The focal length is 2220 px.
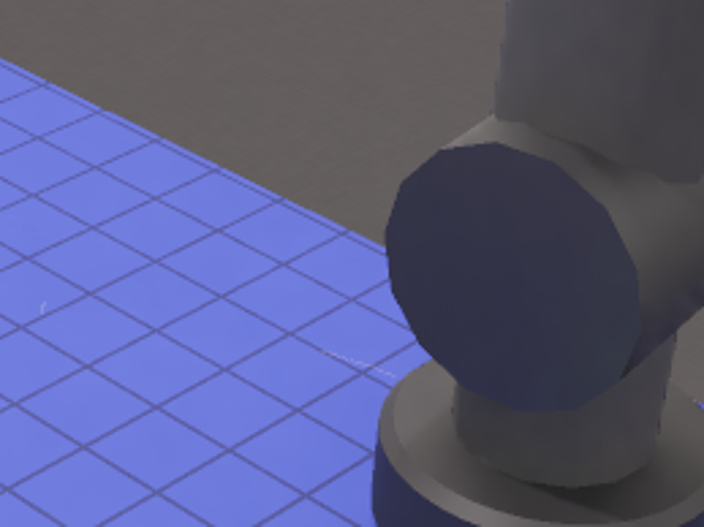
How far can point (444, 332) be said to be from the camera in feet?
1.995

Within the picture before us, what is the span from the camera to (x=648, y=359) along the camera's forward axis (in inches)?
24.26

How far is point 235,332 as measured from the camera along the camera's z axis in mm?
750

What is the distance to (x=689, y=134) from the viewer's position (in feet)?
1.902

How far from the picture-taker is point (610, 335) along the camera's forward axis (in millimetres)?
577

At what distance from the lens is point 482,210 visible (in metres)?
0.584

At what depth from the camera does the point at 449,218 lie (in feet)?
1.940
